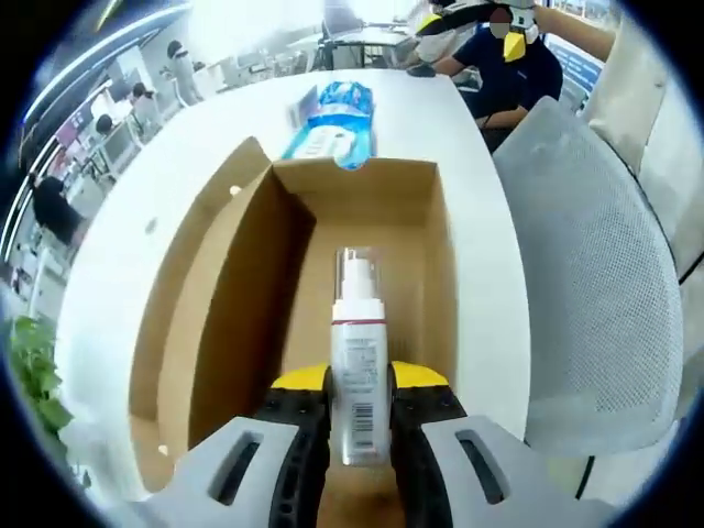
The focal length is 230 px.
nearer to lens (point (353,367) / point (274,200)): point (353,367)
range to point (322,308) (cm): 21.8
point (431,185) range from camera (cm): 19.7
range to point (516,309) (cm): 20.4
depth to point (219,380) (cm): 13.0
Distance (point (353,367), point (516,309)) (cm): 19.6
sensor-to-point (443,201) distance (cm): 15.8
